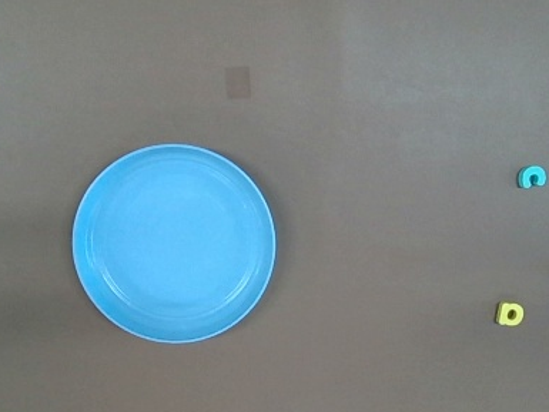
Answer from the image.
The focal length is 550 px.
I'd like to know the distance between the blue plate seen at 174,244 and the spot at pixel 465,24. (in inches)
14.0 inches

How far back from the lens is the spot at pixel 449,62, in inches?
22.2 inches

Give the depth of the blue plate seen at 174,244 relative to the camera. (in inches)
21.8 inches

Compute the depth of the spot at pixel 104,0 in camera coordinates. (in inches)
20.7 inches

